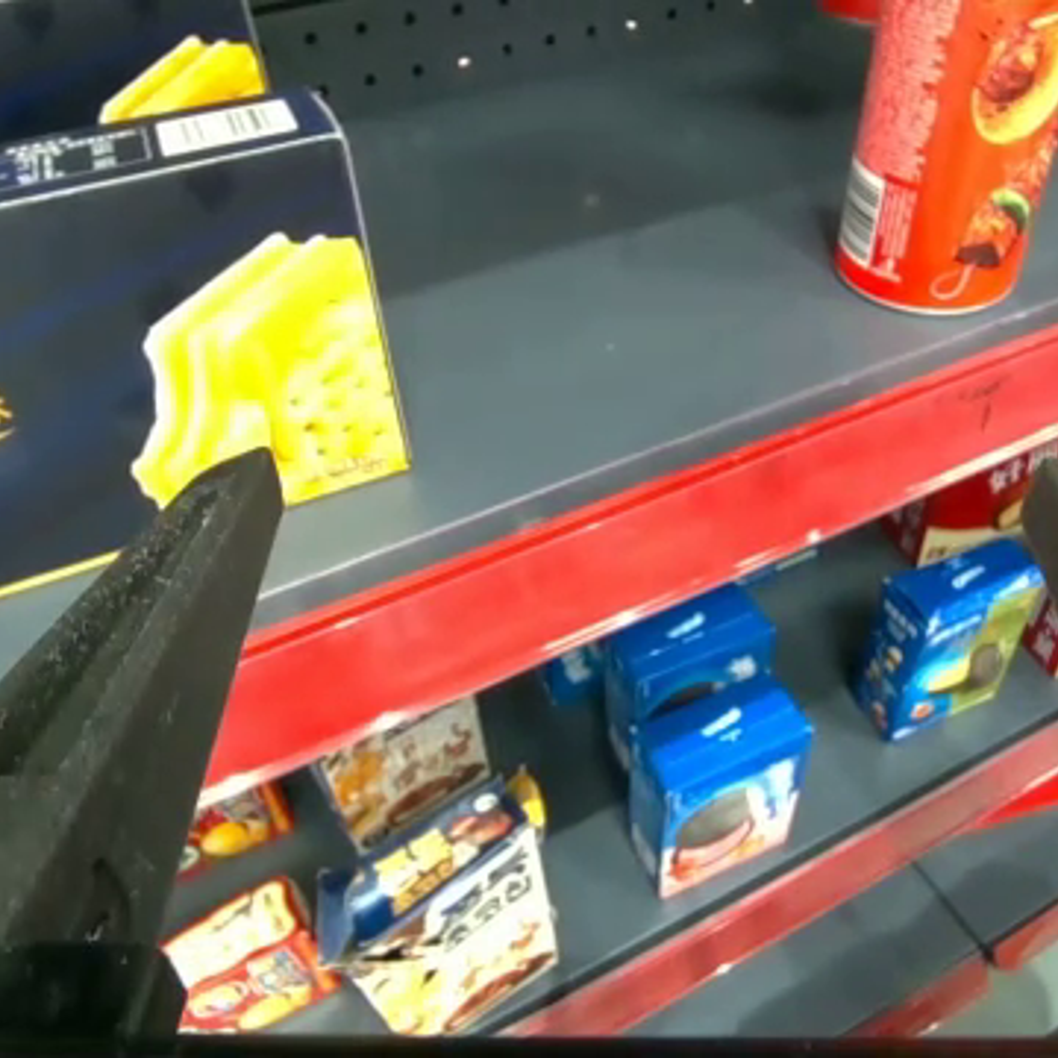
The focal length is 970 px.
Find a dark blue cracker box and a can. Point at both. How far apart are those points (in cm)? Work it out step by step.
Dark blue cracker box: pixel (724, 747), depth ≈ 52.4 cm
Can: pixel (977, 60), depth ≈ 28.3 cm
Gap in the image plane ≈ 25.7 cm
Depth gap = 52.4 − 28.3 = 24.1 cm
Total distance = √(gap in the image plane² + depth gap²) = √(25.7² + 24.1²) = 35.2 cm
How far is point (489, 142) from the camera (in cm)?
44.3
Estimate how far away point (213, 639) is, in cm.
10.5
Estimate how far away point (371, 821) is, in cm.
59.7
